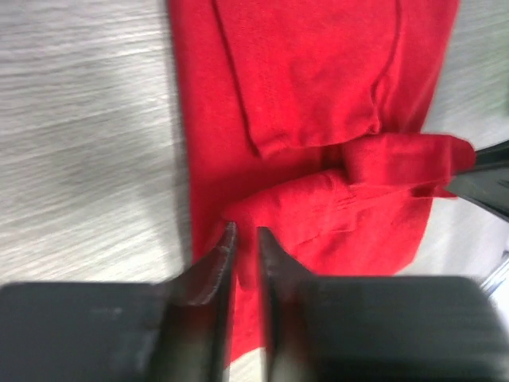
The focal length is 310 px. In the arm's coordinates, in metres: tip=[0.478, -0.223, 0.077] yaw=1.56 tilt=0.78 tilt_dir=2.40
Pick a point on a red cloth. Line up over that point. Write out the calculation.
Red cloth: pixel (306, 95)
Spot straight below the gripper: (204, 201)
Offset right in the image ≈ 0.072 m
Offset up in the image ≈ 0.061 m
Image right, in the arm's axes = (cos(yaw), sin(yaw)) = (cos(1.56), sin(1.56)) = (0.011, 1.000)
Image up, in the arm's axes = (-sin(yaw), cos(yaw)) = (-1.000, 0.011)
Move = offset right * image right + offset up * image up = 0.072 * (0.011, 1.000) + 0.061 * (-1.000, 0.011) = (-0.060, 0.073) m
Target = tip + move = (0.478, -0.223) + (-0.060, 0.073) = (0.418, -0.150) m
Length of the move = sqrt((-0.060)^2 + 0.073^2) = 0.094 m
Lined up before the move (within 0.02 m)? 0.094 >= 0.02, so no
